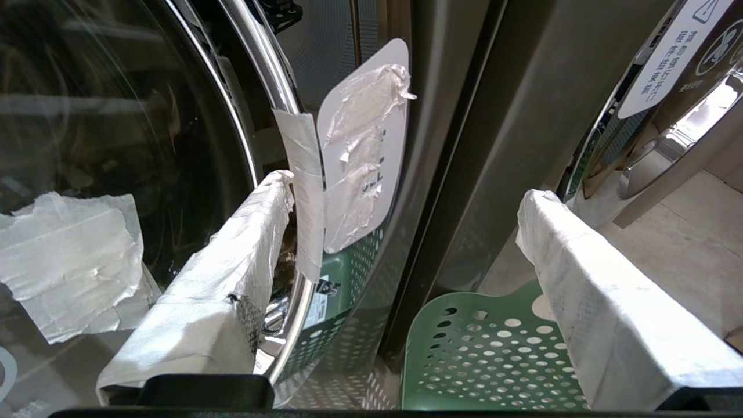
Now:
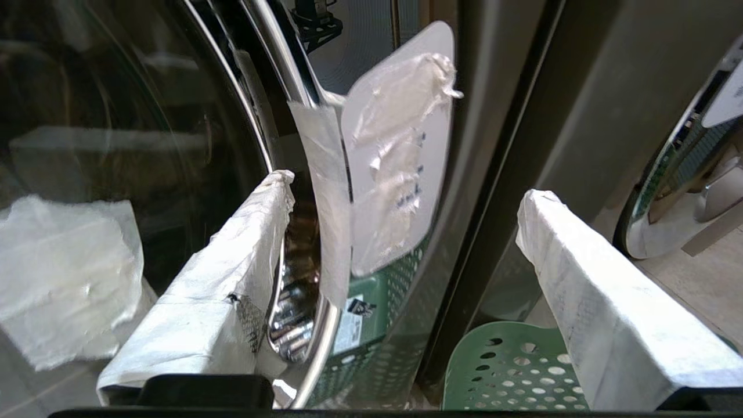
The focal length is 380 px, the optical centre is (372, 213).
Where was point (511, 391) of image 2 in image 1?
[465, 355]
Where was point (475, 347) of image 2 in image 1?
[433, 317]
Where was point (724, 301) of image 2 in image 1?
[647, 267]
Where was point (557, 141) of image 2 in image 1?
[502, 126]
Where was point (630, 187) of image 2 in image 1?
[563, 169]
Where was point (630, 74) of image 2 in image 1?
[562, 67]
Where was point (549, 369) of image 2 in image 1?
[498, 333]
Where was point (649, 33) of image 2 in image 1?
[577, 32]
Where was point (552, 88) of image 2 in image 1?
[497, 79]
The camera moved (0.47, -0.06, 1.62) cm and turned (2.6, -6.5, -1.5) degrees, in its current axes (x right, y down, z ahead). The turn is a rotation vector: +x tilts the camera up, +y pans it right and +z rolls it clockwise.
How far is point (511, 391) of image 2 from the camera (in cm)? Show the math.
Match in image 1: (465, 355)
Lens distortion: small
Without the rotation = (465, 355) rotated by (-2.6, 6.5, 1.5) degrees = (510, 384)
Shift in y = 384 - 391 = -7 px, too small to triangulate
Depth ≈ 45.5 cm
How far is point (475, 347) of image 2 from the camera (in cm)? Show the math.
Match in image 1: (433, 317)
Lens distortion: small
Without the rotation = (433, 317) rotated by (-2.6, 6.5, 1.5) degrees = (476, 341)
Shift in y = 341 - 347 = -6 px, too small to triangulate
Depth ≈ 41.2 cm
